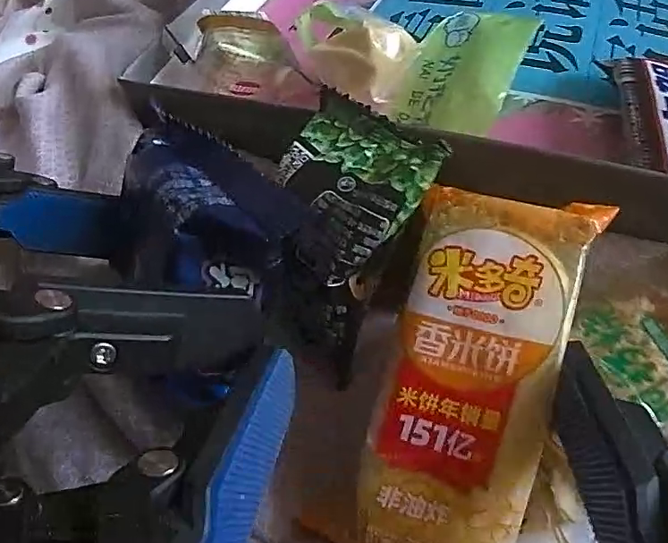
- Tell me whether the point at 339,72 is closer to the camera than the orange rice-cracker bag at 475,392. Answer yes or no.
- no
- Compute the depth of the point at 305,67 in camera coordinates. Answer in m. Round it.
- 0.21 metres
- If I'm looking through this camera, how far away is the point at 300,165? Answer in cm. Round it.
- 14 centimetres
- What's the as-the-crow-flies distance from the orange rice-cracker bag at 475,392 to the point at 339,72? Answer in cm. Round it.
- 13 centimetres
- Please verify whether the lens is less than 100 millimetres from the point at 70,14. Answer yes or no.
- no
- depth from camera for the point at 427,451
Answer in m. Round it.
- 0.11 metres
